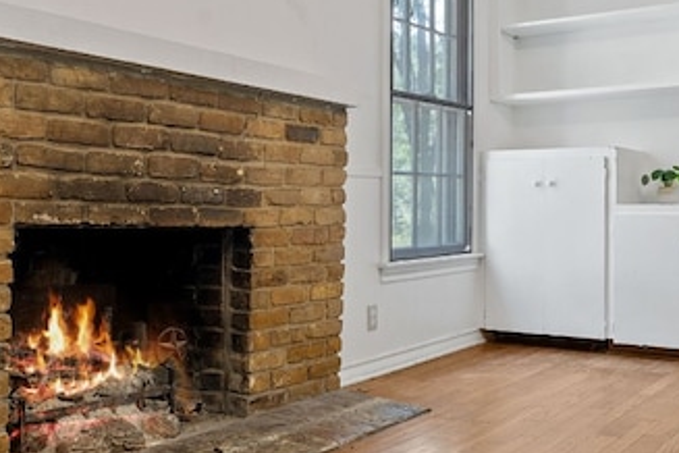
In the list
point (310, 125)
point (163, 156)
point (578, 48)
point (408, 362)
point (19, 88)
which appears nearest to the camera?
point (19, 88)

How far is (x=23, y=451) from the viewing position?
8.31 ft

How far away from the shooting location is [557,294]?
4690 millimetres

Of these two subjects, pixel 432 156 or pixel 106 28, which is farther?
pixel 432 156

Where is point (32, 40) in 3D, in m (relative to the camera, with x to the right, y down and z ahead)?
(-0.81, -0.49, 2.27)

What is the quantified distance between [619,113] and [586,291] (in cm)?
112

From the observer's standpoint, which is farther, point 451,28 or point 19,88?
point 451,28

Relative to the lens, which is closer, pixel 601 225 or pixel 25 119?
pixel 25 119

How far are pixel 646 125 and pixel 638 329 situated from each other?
3.96 feet

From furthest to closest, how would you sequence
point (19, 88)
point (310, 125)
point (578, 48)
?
point (578, 48) > point (310, 125) > point (19, 88)

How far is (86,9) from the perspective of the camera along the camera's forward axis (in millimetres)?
2638

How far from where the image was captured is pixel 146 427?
2.83 meters

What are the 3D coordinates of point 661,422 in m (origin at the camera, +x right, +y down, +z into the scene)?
(1.18, 0.72, 3.07)

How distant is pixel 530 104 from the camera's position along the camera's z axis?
17.1 ft

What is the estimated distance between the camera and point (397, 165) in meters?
4.20

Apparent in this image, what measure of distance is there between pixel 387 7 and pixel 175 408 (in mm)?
2112

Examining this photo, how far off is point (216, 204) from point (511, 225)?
2309 mm

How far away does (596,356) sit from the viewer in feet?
14.7

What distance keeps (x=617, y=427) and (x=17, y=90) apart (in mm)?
2265

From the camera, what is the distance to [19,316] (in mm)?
2763

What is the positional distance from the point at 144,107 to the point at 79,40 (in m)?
0.33

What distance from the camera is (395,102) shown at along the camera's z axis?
4179 mm

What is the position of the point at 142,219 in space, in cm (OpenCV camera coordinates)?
(-61, -2, 268)
